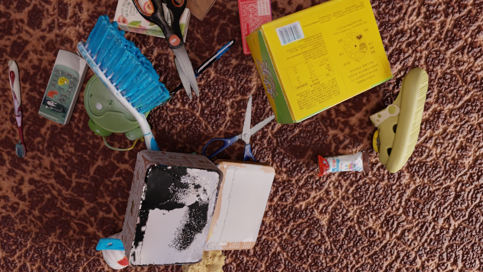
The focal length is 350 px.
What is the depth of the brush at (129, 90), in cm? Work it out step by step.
Opposite edges: (102, 15), (159, 149)
Real size parallel to the image plane: about 24.7 cm
Apparent size = sqrt((159 - 102)^2 + (149 - 15)^2) = 146 px
Distance = focal length * real size / apparent size = 350 * 24.7 / 146 = 59.2 cm
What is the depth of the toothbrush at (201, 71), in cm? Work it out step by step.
Opposite edges: (170, 95), (235, 39)
Real size parallel to the image plane: about 16.0 cm
Apparent size = sqrt((235 - 170)^2 + (95 - 39)^2) = 86 px
Distance = focal length * real size / apparent size = 350 * 16.0 / 86 = 65.1 cm
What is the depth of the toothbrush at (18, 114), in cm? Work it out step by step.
Opposite edges: (13, 60), (21, 157)
Real size parallel to the image plane: about 18.7 cm
Apparent size = sqrt((21 - 13)^2 + (157 - 60)^2) = 97 px
Distance = focal length * real size / apparent size = 350 * 18.7 / 97 = 67.5 cm
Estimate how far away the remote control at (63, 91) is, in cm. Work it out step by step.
Opposite edges: (75, 53), (52, 120)
Real size parallel to the image plane: about 13.3 cm
Apparent size = sqrt((75 - 52)^2 + (120 - 53)^2) = 71 px
Distance = focal length * real size / apparent size = 350 * 13.3 / 71 = 65.6 cm
